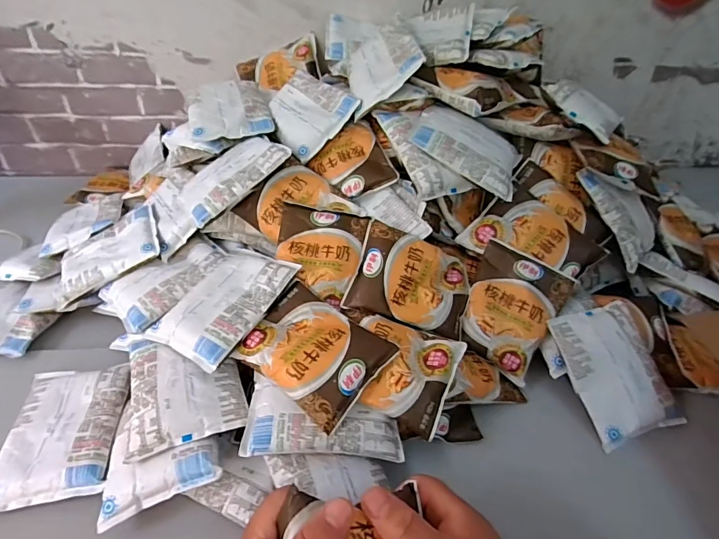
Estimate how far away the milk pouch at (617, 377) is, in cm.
42.6
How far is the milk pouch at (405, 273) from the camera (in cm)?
44.3
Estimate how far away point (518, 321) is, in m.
0.44
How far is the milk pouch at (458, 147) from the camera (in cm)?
48.0
